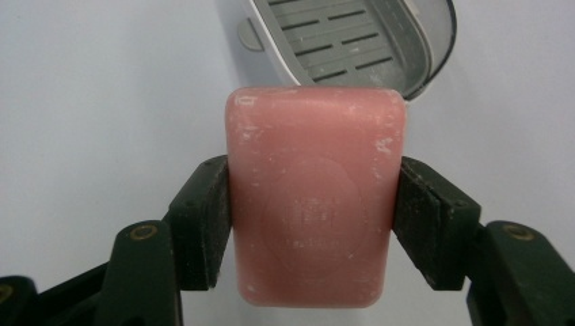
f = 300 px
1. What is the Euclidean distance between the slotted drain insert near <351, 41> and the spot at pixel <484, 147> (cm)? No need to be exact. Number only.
11
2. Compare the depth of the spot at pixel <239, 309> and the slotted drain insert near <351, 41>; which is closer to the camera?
spot at pixel <239, 309>
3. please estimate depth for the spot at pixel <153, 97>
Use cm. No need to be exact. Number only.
19
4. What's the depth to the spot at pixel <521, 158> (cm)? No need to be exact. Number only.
18
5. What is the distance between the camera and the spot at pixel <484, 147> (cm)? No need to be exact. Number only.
18
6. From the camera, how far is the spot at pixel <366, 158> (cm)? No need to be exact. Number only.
8
